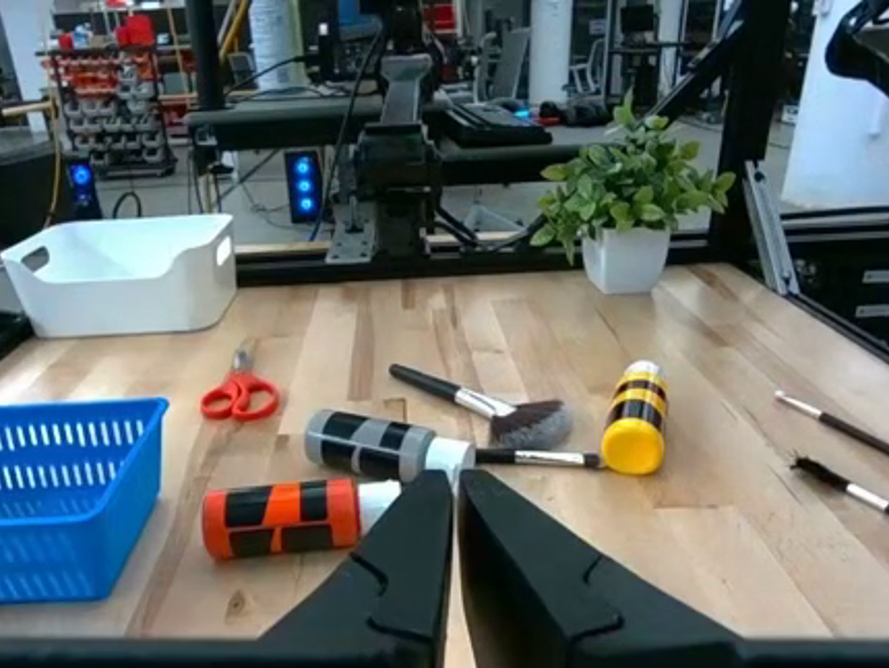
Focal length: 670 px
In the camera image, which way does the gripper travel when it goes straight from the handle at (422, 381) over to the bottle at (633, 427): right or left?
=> right
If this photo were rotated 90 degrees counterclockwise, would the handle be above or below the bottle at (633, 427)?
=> below
